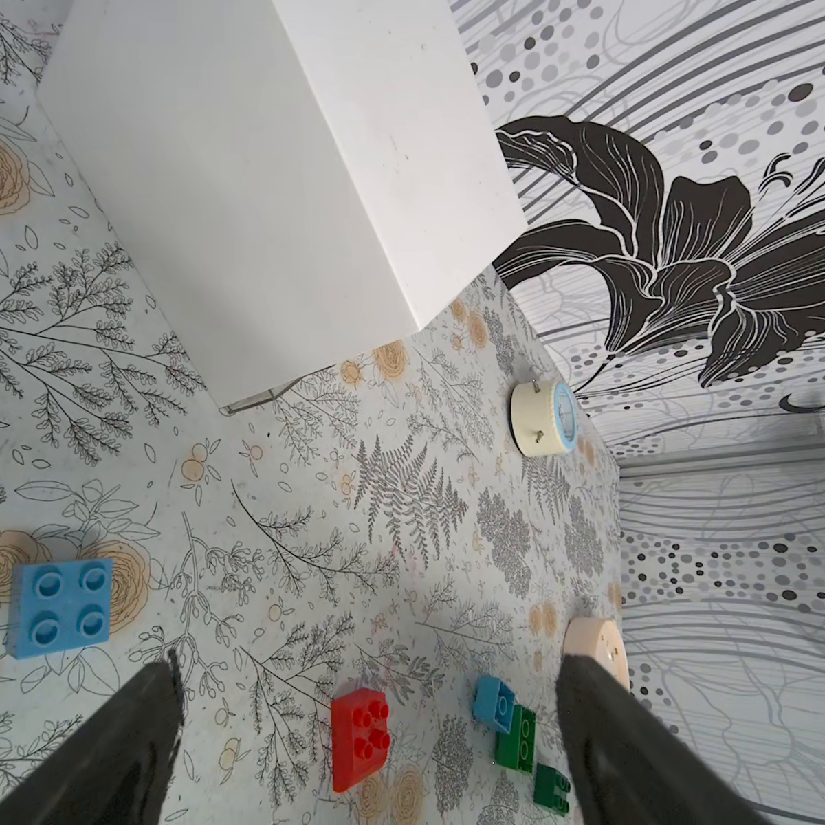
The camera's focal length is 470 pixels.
Operator: With view-space z negative in front of the camera, would the red brick at (361, 735) or the light blue square brick at (61, 607) have a z of greater magnitude? Answer the red brick at (361, 735) or the light blue square brick at (61, 607).
Robot: the red brick
Operator: Reading across the image the way English is read, which one comes earlier, the red brick at (361, 735) or the light blue square brick at (61, 607)?
Robot: the light blue square brick
Operator: Which side of the light blue square brick at (61, 607), left or right, should a spoon go if it must sit between the light blue square brick at (61, 607) and the red brick at (361, 735) in the picture?
Robot: right
